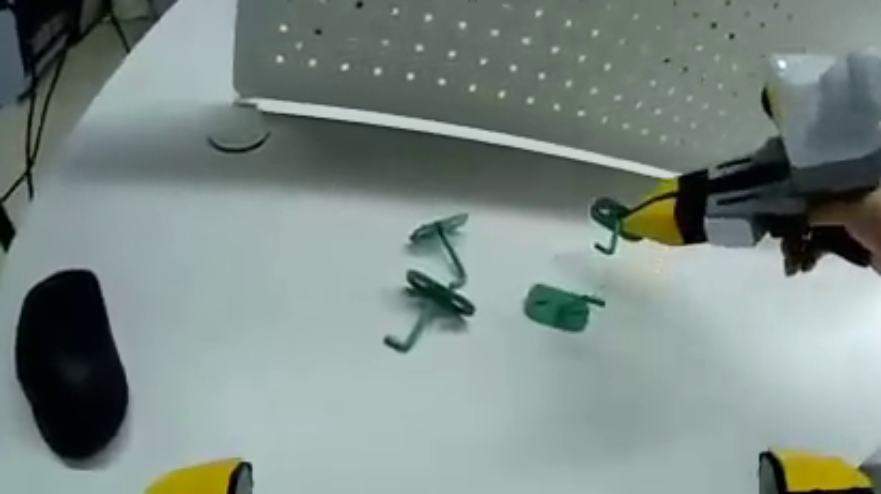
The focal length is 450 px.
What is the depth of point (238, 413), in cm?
18.1
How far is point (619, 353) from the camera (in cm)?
29.5
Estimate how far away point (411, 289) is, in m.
0.268
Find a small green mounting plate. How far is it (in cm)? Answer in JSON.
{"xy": [557, 309], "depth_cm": 28.8}
